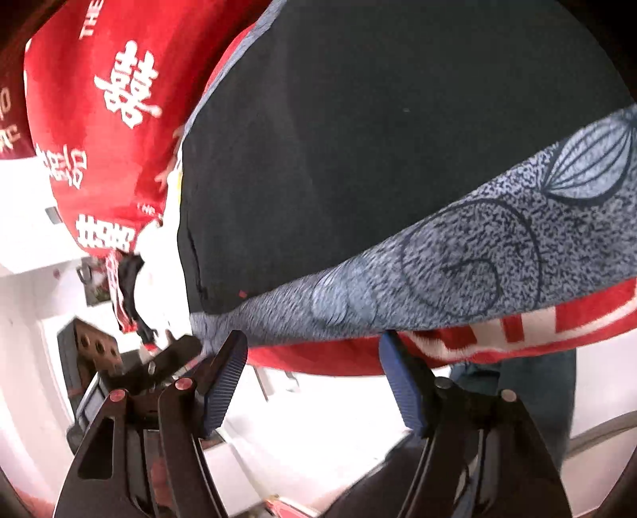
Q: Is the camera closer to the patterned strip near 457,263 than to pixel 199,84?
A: Yes.
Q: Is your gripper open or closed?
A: Your gripper is open.
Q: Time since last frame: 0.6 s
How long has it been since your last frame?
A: 0.6 s
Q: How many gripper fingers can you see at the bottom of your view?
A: Two
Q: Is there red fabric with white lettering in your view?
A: Yes, there is.
